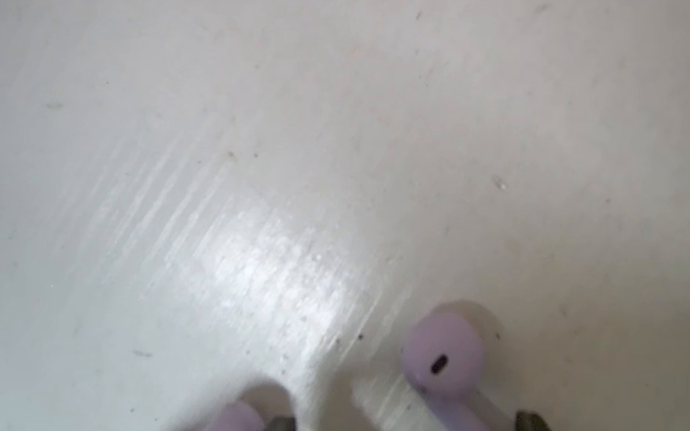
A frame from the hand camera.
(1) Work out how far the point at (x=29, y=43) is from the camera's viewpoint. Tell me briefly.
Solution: The range from the camera to the point at (x=29, y=43) is 0.112 m.
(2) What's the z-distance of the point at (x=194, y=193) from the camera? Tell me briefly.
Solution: In this image, the depth of the point at (x=194, y=193) is roughly 0.108 m.
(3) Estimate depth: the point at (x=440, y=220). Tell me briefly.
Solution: In camera coordinates, the point at (x=440, y=220) has a depth of 0.094 m.
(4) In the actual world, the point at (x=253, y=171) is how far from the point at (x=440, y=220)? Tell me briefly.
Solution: The point at (x=253, y=171) and the point at (x=440, y=220) are 0.041 m apart.
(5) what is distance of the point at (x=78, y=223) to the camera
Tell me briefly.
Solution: The range from the camera to the point at (x=78, y=223) is 0.117 m.
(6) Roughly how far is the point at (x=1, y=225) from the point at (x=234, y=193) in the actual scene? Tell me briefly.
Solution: Taking depth into account, the point at (x=1, y=225) and the point at (x=234, y=193) are 0.060 m apart.
